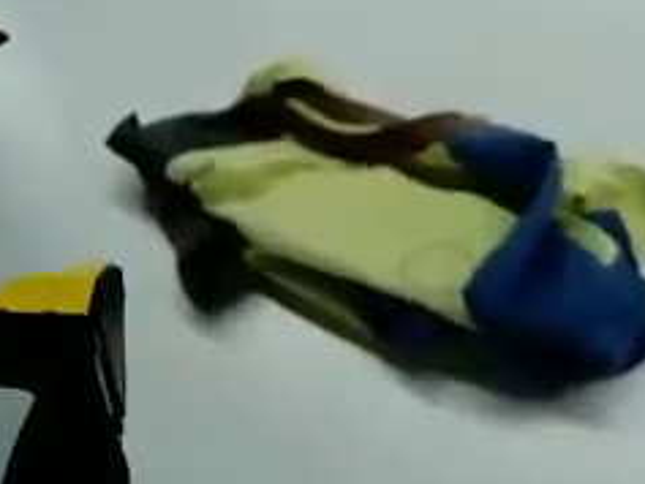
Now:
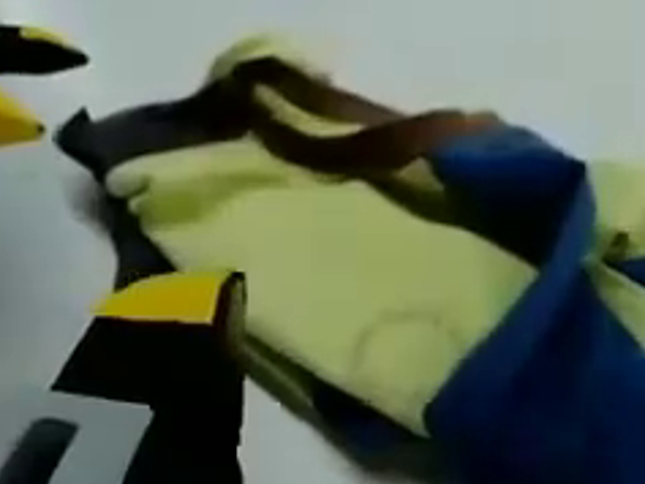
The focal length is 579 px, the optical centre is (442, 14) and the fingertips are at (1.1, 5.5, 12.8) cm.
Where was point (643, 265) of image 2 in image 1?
[597, 215]
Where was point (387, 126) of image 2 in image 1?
[399, 125]
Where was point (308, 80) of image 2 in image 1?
[331, 94]
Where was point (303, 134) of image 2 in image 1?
[334, 132]
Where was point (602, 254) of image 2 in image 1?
[568, 208]
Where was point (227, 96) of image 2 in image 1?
[263, 107]
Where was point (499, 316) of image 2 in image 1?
[495, 245]
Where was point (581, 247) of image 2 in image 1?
[553, 202]
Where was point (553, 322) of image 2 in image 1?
[533, 248]
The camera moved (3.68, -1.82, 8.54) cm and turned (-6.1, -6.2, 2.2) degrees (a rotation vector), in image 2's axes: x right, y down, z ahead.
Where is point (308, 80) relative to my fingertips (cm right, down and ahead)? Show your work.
Match in image 1: (331, 94)
Lens distortion: small
Without the rotation = (331, 94) rotated by (6.1, 6.2, -2.2) degrees = (398, 34)
Parallax in x = 398 - 308 = 90 px
Pixels from centre = 398 - 442 = -44 px
Depth = (focal length · move right - pixels from centre · move ahead) / parallax = (579 · 3.68 - (-44) · 8.54) / 90 = (2130.72 - (-375.76)) / 90 = 2506.48 / 90 = 27.8 cm
Right of the camera = (x - centre x) · depth / focal length = (308 - 442) · 27.8 / 579 = -6.4 cm
Down from the camera = (y - centre y) · depth / focal length = (80 - 14) · 27.8 / 579 = 3.2 cm
From the fingertips = (right, down, depth) - fingertips = (-6.4, 3.2, 27.8) - (1.1, 5.5, 12.8) = (-7.5, -2.3, 15.0) cm
Between the fingers? no
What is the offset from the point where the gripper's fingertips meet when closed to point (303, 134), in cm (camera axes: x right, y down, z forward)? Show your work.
Match in image 1: (334, 132)
Lens distortion: small
Without the rotation = (334, 132) rotated by (6.1, 6.2, -2.2) degrees = (402, 70)
Parallax in x = 402 - 303 = 99 px
Pixels from centre = 402 - 442 = -40 px
Depth = (focal length · move right - pixels from centre · move ahead) / parallax = (579 · 3.68 - (-40) · 8.54) / 99 = (2130.72 - (-341.6)) / 99 = 2472.32 / 99 = 25.0 cm
Right of the camera ≈ -6.2 cm
Down from the camera ≈ 5.4 cm
From the fingertips = (right, down, depth) - fingertips = (-6.2, 5.4, 25.0) - (1.1, 5.5, 12.8) = (-7.3, -0.1, 12.2) cm
Between the fingers? no
